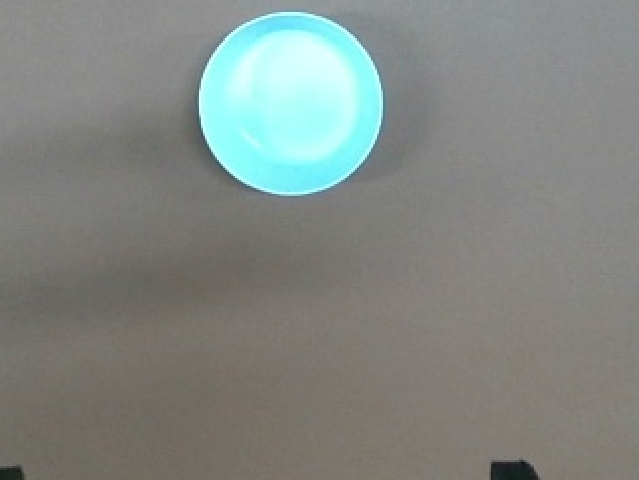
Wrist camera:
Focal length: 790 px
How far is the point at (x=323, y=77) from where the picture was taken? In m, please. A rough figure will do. approximately 0.54 m
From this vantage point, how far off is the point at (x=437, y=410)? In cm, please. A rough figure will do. approximately 62 cm
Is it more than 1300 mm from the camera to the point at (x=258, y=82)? no
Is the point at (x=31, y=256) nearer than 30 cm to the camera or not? no
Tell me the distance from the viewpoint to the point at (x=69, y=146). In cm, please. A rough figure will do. approximately 56 cm
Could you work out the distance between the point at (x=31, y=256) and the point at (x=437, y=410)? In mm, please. approximately 330 mm
